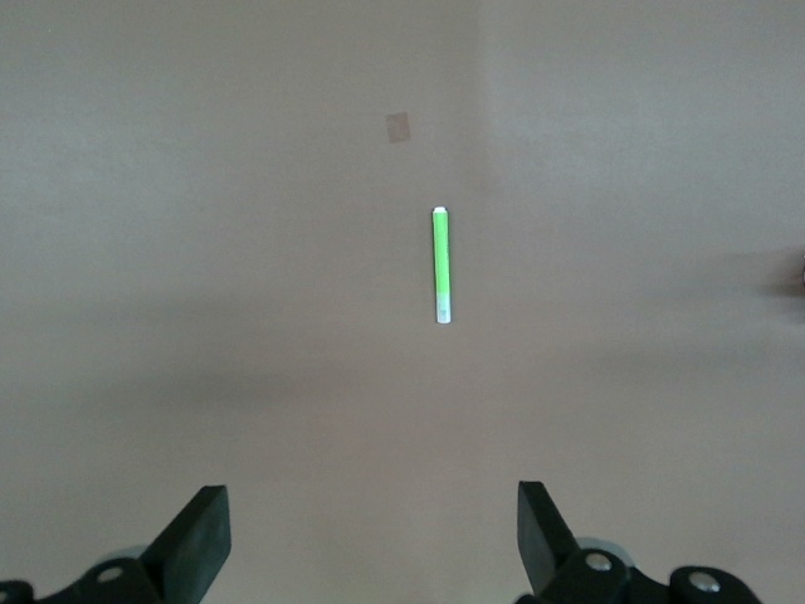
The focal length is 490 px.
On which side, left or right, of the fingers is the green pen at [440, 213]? right
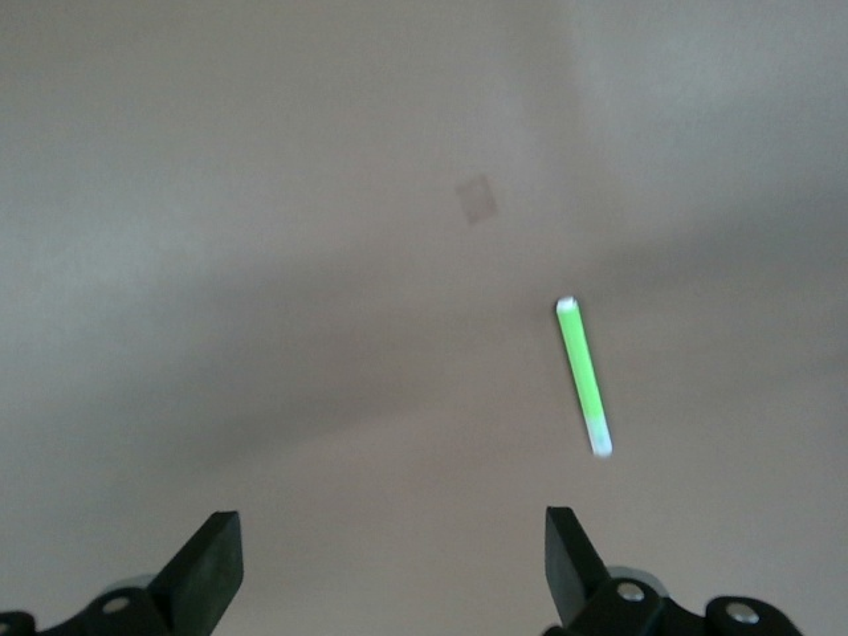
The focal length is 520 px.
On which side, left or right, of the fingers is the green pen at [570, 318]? right
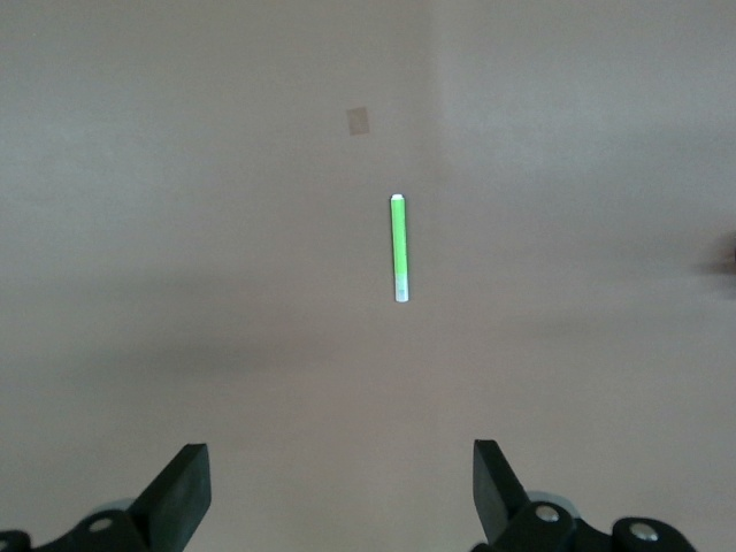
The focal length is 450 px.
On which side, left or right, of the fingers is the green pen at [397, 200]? right
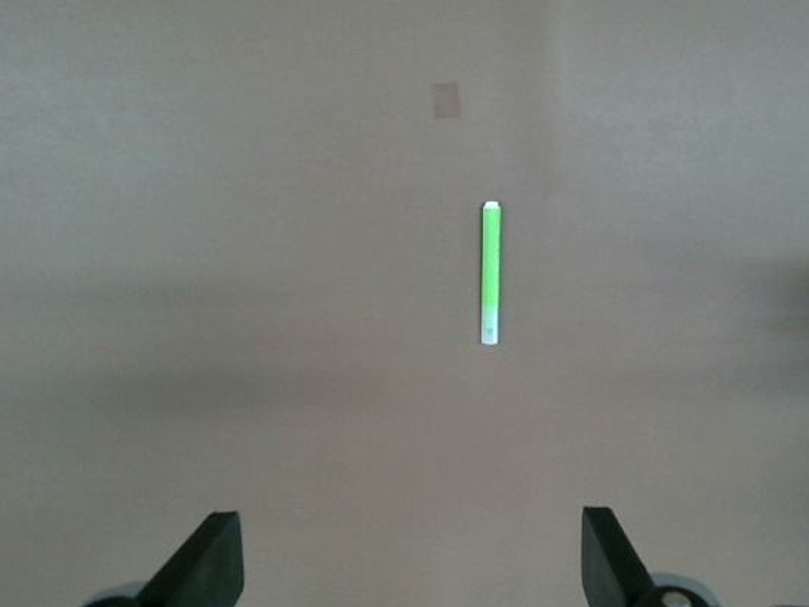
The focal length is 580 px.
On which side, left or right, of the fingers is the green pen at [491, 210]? right
